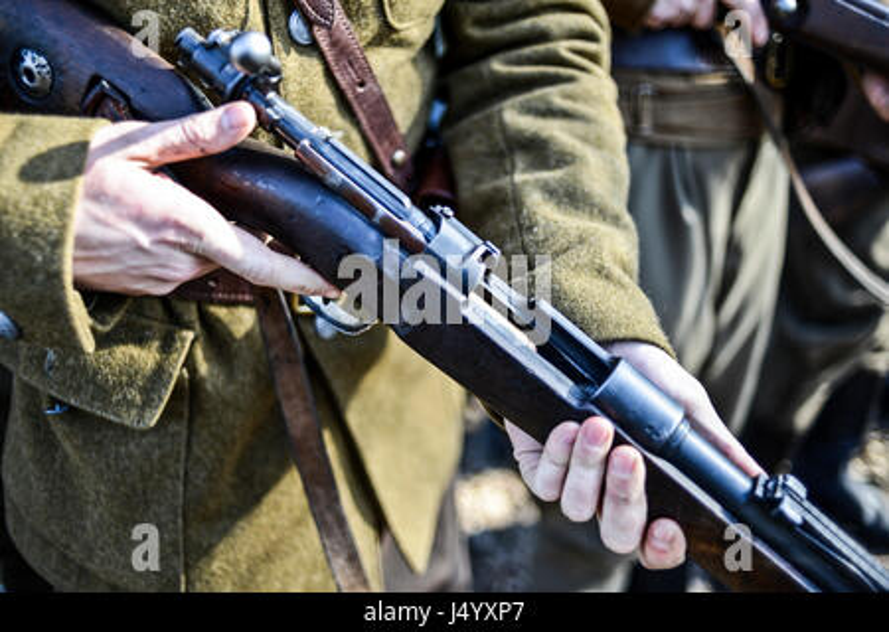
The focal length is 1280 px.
> Looking at the leather belt at (686, 107), how wide is it?
Options: 29 millimetres | 57 millimetres
57 millimetres
> Depth to the grey trousers at (692, 301), please.
Options: 1141 millimetres | 549 millimetres
1141 millimetres
> What's the camera depth reading for the leather belt at (686, 107)?
Options: 1592 millimetres | 1079 millimetres
1079 millimetres
> How far are the leather belt at (686, 107) and the grey trousers at (692, 301) from each other?
Options: 466 millimetres | 174 millimetres | 761 millimetres | 285 millimetres
174 millimetres
